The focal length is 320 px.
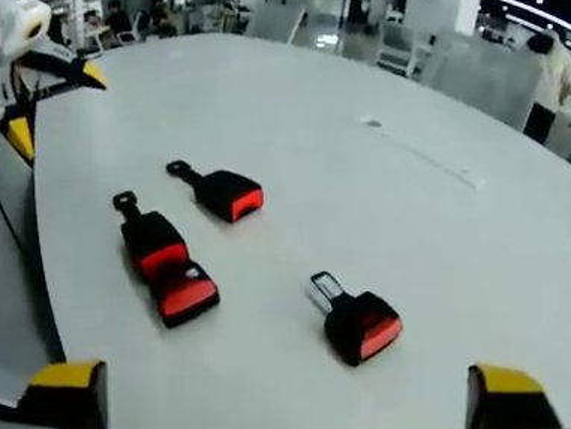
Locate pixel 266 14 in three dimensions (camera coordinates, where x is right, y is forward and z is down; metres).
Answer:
(-0.104, 1.623, -1.198)

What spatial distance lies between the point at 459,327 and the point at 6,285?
44.2 cm

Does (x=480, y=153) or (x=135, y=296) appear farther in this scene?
(x=480, y=153)

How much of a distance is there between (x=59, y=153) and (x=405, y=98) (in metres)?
0.899

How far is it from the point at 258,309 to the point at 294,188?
0.627 ft

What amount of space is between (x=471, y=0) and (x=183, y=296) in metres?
5.395

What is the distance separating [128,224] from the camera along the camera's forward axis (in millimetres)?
282

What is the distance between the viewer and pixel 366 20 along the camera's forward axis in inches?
181.03

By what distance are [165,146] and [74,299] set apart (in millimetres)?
304

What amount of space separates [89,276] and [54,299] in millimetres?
43

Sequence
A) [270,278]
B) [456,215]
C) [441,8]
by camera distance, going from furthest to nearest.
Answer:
[441,8], [456,215], [270,278]

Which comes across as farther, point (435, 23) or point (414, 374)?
point (435, 23)

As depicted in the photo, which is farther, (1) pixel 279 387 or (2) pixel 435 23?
(2) pixel 435 23

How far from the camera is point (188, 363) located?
8.19 inches

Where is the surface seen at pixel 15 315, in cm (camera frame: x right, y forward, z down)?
(-24.3, 19.8, 8.8)

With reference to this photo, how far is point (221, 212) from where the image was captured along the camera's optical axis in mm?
334

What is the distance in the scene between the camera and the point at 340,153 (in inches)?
19.61

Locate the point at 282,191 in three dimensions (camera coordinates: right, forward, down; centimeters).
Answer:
(-0.4, 39.6, -2.9)

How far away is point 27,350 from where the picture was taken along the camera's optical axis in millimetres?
178

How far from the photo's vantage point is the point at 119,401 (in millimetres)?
173

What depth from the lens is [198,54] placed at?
115.4cm

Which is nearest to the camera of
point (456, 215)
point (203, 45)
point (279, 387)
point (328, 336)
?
point (279, 387)

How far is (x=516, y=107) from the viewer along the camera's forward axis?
0.831 m
